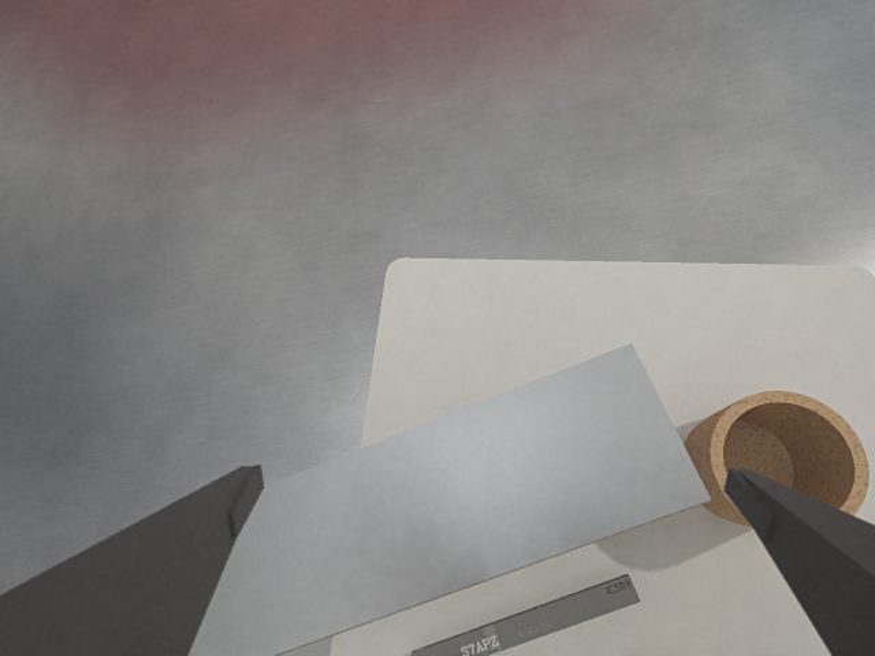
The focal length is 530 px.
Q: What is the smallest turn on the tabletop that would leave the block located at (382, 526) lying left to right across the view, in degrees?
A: 19
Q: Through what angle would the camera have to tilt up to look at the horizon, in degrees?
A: 69
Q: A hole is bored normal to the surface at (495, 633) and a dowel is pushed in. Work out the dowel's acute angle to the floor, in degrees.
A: 89
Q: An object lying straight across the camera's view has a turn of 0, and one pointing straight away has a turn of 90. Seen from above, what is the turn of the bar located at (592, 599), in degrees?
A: 20
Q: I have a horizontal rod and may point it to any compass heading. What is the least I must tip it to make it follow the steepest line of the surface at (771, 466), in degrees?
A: 0
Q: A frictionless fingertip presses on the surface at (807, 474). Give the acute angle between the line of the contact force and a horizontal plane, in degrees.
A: 2
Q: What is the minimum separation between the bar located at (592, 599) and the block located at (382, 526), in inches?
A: 1.1
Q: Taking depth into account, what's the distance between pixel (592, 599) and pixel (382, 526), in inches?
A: 5.1
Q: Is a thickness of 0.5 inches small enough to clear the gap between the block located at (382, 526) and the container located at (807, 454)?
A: yes
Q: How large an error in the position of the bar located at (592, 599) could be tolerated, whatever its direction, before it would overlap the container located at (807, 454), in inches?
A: 1.9
